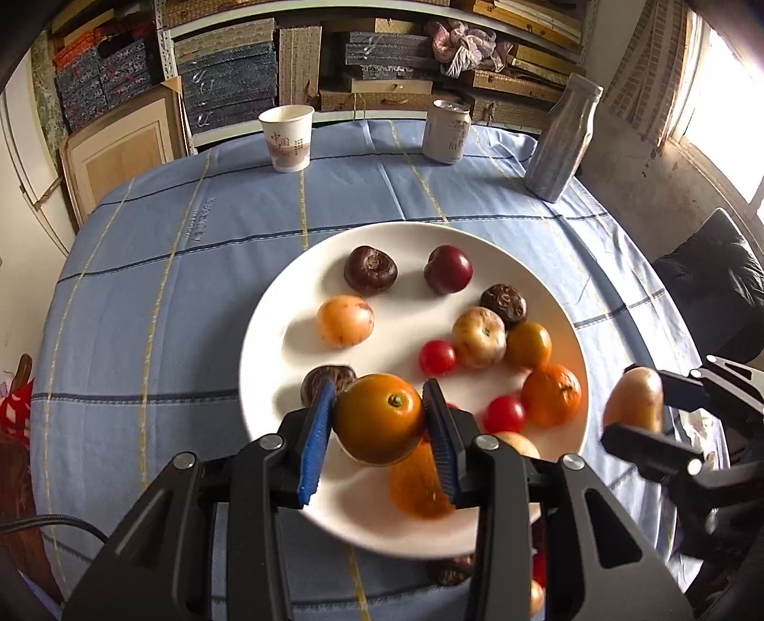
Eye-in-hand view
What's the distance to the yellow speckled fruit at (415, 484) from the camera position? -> 0.13 meters, roughly.
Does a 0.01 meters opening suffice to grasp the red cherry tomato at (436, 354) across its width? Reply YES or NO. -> NO
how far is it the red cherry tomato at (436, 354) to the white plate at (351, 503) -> 0.11 meters
